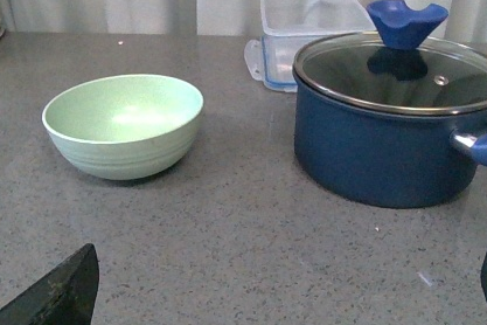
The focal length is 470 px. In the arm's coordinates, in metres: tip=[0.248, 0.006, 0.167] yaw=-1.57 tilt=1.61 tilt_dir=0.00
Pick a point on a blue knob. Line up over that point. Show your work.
Blue knob: at (407, 21)
Spot straight below the gripper: below the picture
Offset right in the picture ≈ 0.110 m
Offset up in the picture ≈ 0.266 m
Picture right, in the arm's axes = (cos(yaw), sin(yaw)) = (cos(-1.57), sin(-1.57)) = (0.001, -1.000)
Picture up, in the arm's axes = (-sin(yaw), cos(yaw)) = (1.000, 0.001)
Move = offset right · picture right + offset up · picture up = 0.110 · (0.001, -1.000) + 0.266 · (1.000, 0.001) = (0.266, -0.110) m
Target = tip + move = (0.248, 0.006) + (0.266, -0.110) = (0.514, -0.104) m
Length of the move = √(0.266² + (-0.110)²) = 0.288 m
Lined up to begin with (within 0.02 m)? 0.288 ≥ 0.02, so no
